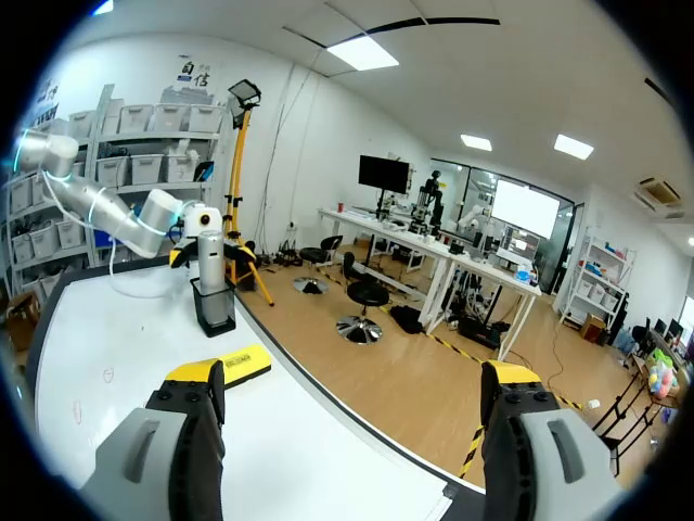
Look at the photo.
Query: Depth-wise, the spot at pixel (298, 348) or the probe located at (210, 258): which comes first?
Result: Going with the probe located at (210, 258).
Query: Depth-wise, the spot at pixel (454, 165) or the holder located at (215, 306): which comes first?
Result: Going with the holder located at (215, 306).
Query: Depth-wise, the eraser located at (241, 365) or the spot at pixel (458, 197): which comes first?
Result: Going with the eraser located at (241, 365).
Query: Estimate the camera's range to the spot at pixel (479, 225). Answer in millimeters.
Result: The spot at pixel (479, 225) sits about 2869 millimeters away.
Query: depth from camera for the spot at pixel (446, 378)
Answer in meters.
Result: Its depth is about 1.409 meters.
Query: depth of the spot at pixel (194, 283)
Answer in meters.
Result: I'd say 0.370 meters.
